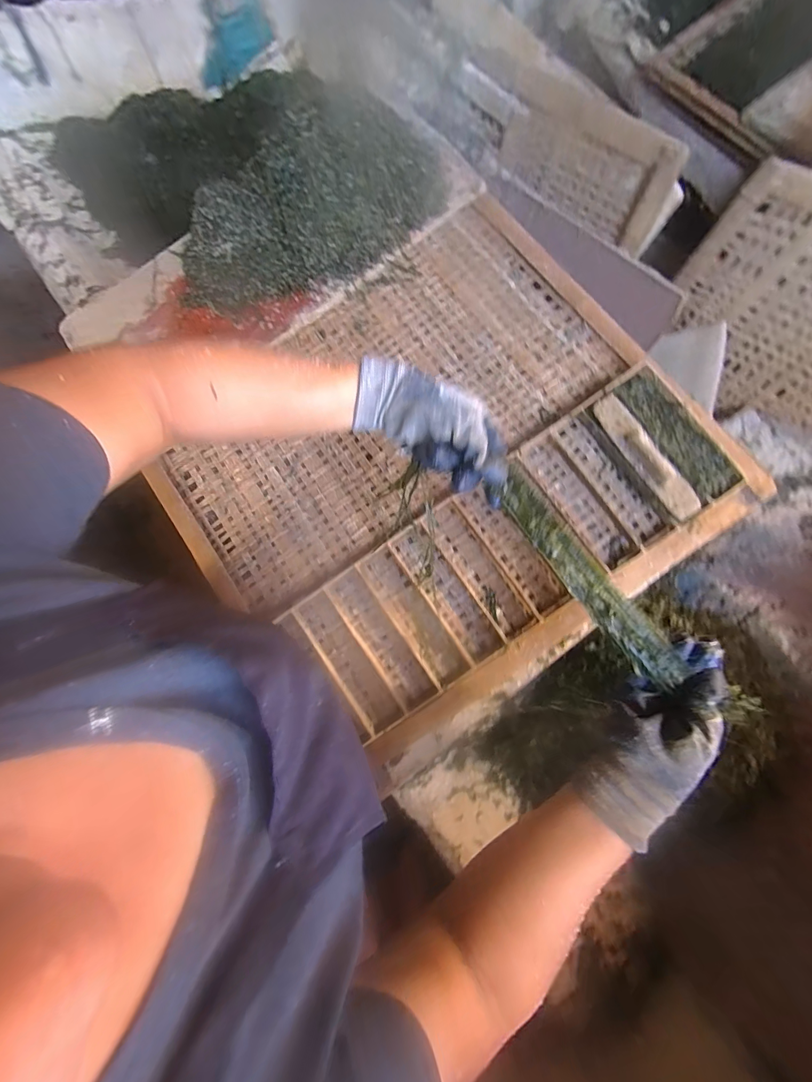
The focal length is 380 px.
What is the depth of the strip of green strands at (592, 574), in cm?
38.5
